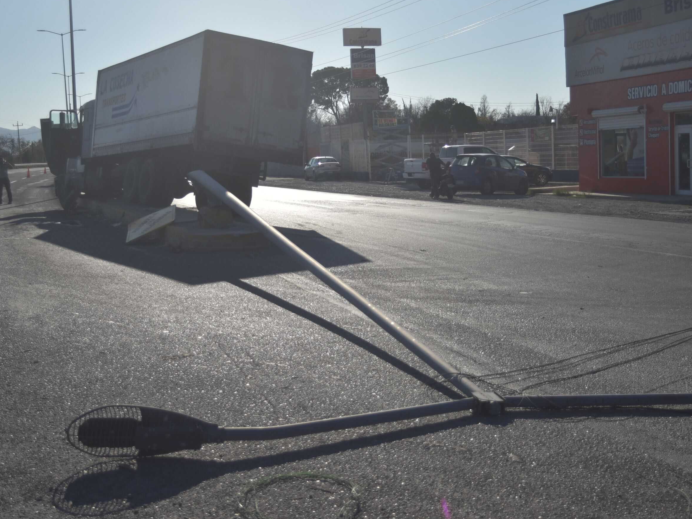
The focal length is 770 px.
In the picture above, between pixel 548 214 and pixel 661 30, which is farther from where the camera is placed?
pixel 661 30

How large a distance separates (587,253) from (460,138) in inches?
1873

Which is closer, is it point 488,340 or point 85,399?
point 85,399

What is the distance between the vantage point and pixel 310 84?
53.9 feet

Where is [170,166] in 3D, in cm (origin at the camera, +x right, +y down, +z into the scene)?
(-401, -214, 1772)

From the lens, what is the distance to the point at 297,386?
195 inches

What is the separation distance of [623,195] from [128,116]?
16905 mm

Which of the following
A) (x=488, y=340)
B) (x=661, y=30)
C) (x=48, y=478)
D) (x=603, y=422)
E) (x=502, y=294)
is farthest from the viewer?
(x=661, y=30)

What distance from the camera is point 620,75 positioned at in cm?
2742

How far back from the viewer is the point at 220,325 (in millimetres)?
6757

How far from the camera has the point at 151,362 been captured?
5.58m

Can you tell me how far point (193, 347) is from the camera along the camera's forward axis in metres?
6.01

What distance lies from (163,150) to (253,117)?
2.62m

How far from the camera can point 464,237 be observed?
13.5 metres

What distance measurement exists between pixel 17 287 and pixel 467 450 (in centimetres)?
667

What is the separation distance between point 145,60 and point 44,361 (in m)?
13.7

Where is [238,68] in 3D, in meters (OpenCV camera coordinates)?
(-2.10, -3.72, 15.05)

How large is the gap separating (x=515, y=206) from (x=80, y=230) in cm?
1243

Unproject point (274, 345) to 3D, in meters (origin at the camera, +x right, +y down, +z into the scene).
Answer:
(-0.56, 0.67, 6.03)

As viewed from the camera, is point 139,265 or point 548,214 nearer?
point 139,265

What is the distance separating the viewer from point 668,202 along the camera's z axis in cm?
2301

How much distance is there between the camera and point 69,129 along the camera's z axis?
2479 centimetres

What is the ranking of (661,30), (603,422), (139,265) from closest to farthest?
(603,422)
(139,265)
(661,30)
